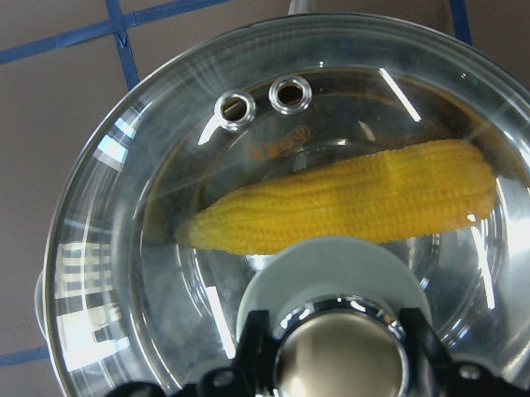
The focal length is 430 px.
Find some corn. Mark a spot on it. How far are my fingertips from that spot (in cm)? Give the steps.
Where the fingertips would meet: pixel (334, 332), depth ≈ 16.0 cm
Corn: pixel (431, 187), depth ≈ 22.3 cm
Forward = object depth - fingertip depth = 22.3 - 16.0 = 6.3 cm
Right of the fingertips ≈ 5.4 cm
Down from the fingertips ≈ -5.1 cm
Distance = √(forward² + right² + down²) = √(6.3² + 5.4² + (-5.1)²) = 9.7 cm
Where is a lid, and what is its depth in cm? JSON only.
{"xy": [293, 125], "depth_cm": 25.9}
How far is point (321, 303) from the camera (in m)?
0.14
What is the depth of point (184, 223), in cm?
24.9
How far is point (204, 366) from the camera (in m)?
0.25
